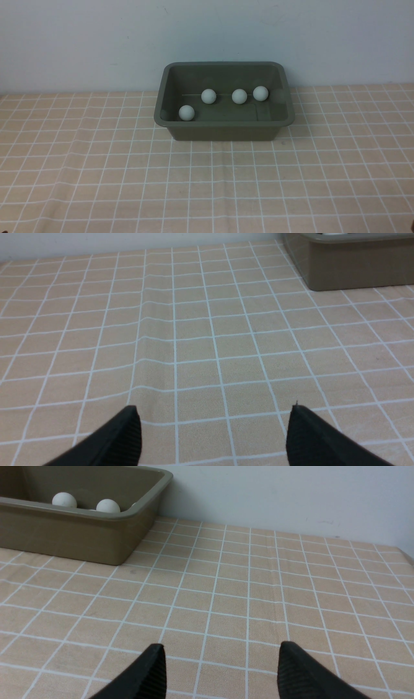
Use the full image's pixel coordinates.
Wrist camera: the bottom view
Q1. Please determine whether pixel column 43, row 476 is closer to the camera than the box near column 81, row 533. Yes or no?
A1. No

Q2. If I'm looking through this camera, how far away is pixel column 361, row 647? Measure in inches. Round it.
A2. About 14 in from the camera.

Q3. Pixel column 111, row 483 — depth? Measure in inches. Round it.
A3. Estimated at 22 in.

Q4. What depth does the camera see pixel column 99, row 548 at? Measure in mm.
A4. It's roughly 408 mm from the lens.

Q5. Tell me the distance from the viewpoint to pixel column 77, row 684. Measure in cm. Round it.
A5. Approximately 27 cm.

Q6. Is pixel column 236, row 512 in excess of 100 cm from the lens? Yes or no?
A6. No

